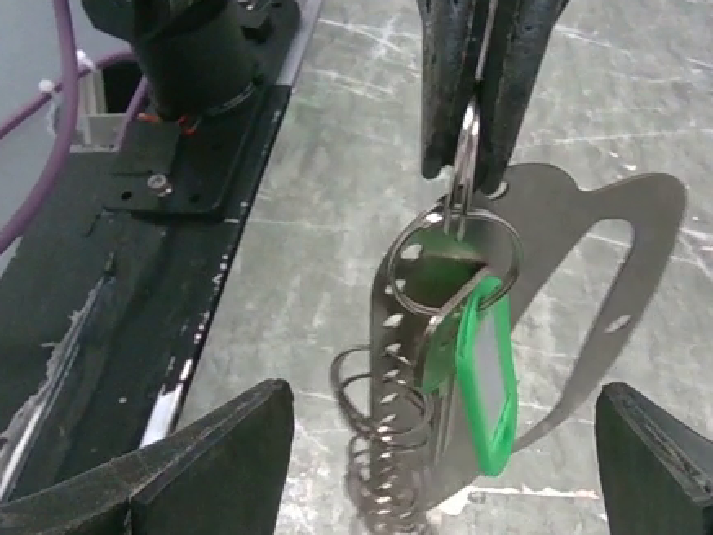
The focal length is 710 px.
> Work out how far the spot at (232, 408) is from the spot at (637, 137).
A: 19.4 cm B: 33.8 cm
B
> Give me the depth of the spot at (637, 137).
A: 39.7 cm B: 23.3 cm
A
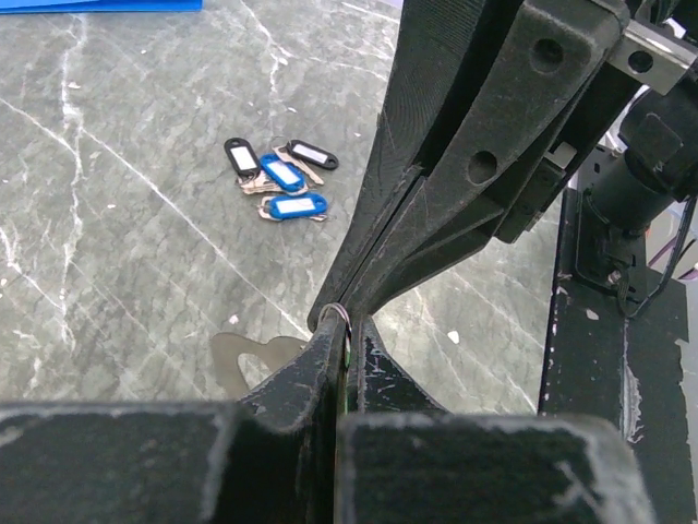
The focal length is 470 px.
> Work out how far the spot at (203, 210) is from the spot at (165, 223).
A: 1.7 cm B: 3.0 cm
B
> Give me the depth of the spot at (238, 248).
A: 88.1 cm B: 35.7 cm C: 22.8 cm D: 56.1 cm
B
